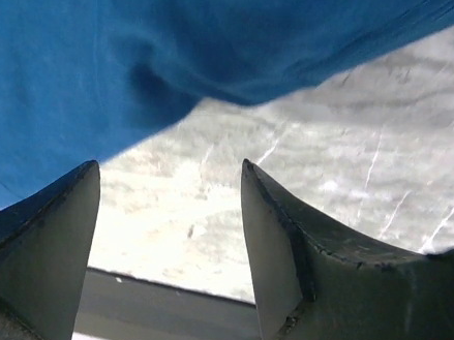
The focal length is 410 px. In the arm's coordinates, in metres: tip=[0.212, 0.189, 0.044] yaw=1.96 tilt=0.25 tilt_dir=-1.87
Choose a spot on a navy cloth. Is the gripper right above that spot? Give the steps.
Navy cloth: pixel (54, 17)
Spot straight below the gripper: (184, 121)
Gap right in the picture ≈ -0.050 m
Gap up in the picture ≈ 0.042 m
Picture right, in the arm's axes = (cos(yaw), sin(yaw)) = (cos(1.96), sin(1.96)) = (-0.379, 0.925)
Picture up, in the arm's axes = (-sin(yaw), cos(yaw)) = (-0.925, -0.379)
Move = gap right · picture right + gap up · picture up = -0.050 · (-0.379, 0.925) + 0.042 · (-0.925, -0.379) = (-0.020, -0.062) m
Target = tip + move = (0.212, 0.189) + (-0.020, -0.062) = (0.192, 0.127) m
Distance to move = √((-0.020)² + (-0.062)²) = 0.065 m
Lined up (within 0.02 m)? 0.065 ≥ 0.02, so no
